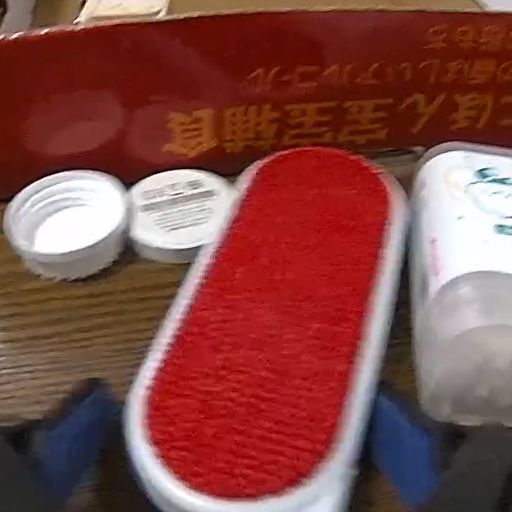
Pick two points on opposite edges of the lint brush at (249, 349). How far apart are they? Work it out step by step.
Real size ≈ 5.6 cm
Edges: (161, 328), (379, 381)
Size in the image = sqrt((379 - 161)^2 + (381 - 328)^2) = 224 px
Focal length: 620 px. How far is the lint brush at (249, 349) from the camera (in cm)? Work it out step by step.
Depth = focal length * real size / size in the image = 620 * 5.6 / 224 = 15.5 cm
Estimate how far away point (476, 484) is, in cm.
7.9
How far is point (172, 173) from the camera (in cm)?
22.2
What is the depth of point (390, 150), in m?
0.24
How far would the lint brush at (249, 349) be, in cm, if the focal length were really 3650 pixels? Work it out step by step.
Depth = focal length * real size / size in the image = 3650 * 5.6 / 224 = 91.2 cm
